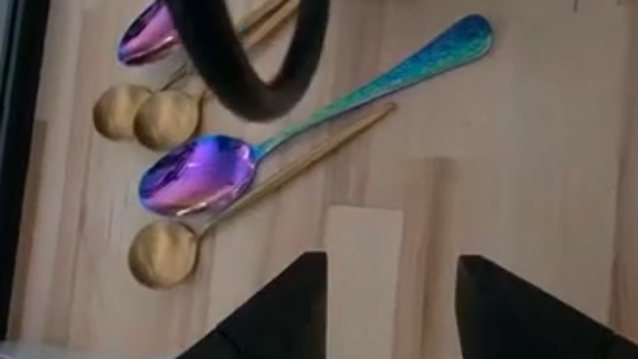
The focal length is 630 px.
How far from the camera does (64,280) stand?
0.416 meters

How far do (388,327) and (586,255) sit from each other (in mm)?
96

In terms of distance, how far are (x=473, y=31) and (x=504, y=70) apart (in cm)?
2.3

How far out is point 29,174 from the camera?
1.476 ft

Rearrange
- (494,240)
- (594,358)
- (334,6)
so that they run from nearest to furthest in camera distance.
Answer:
(594,358)
(494,240)
(334,6)

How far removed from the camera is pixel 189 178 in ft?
1.109

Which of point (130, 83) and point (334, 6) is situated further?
point (130, 83)

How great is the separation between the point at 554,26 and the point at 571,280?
111mm

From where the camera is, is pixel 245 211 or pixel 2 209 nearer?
pixel 245 211

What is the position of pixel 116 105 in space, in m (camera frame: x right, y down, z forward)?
(-0.126, -0.047, 0.396)

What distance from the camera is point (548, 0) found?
0.897 feet

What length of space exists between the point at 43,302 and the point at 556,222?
1.099 feet

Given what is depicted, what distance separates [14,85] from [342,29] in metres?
0.257

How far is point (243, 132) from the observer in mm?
355

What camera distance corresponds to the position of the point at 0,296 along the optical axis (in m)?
0.440

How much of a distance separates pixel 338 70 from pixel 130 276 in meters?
0.182

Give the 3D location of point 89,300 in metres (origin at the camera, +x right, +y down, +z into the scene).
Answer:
(-0.145, 0.076, 0.402)

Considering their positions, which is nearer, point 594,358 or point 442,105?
point 594,358

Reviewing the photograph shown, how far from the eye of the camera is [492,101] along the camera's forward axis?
0.923 ft

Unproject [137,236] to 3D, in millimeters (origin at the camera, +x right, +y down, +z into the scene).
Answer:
(-103, 33, 363)

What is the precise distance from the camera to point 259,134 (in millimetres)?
349

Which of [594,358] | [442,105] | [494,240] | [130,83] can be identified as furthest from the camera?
[130,83]

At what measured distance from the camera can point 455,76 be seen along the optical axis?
0.958 ft
